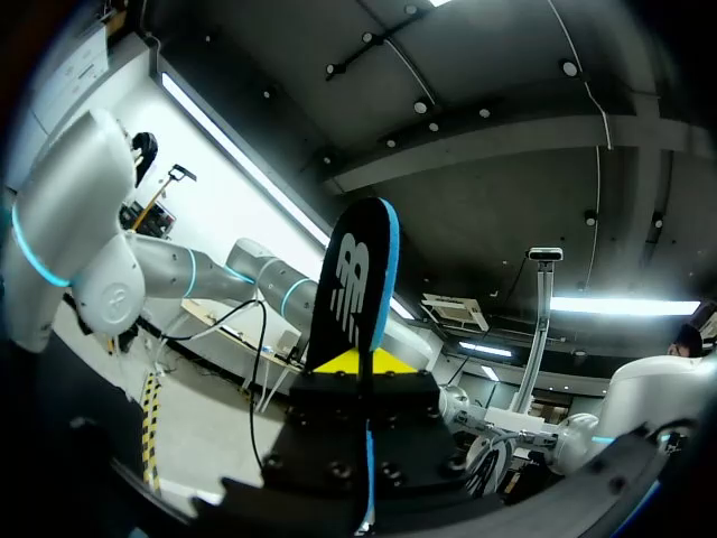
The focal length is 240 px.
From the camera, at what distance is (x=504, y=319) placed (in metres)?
3.91

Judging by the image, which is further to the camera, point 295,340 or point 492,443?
point 295,340

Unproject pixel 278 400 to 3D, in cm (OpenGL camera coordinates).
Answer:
(-132.8, -213.1, -308.3)

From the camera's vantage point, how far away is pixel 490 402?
4593 mm

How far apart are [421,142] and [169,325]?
3.54 m

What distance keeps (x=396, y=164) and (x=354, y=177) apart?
62.2cm

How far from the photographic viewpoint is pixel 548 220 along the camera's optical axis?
210.1 centimetres

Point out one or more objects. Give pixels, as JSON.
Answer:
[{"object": "insole", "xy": [359, 281]}]

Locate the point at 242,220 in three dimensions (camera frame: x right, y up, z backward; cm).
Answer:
(-158.4, 58.1, -278.1)

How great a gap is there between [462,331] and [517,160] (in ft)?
12.40

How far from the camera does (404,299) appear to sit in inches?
163.26

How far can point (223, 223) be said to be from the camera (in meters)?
2.61

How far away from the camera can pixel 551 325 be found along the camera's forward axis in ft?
10.51

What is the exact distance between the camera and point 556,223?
206.5 cm

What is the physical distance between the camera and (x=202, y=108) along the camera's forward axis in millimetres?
1940

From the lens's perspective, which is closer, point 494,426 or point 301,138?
point 494,426

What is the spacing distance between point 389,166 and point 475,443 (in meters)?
2.39

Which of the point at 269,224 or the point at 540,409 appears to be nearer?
the point at 269,224
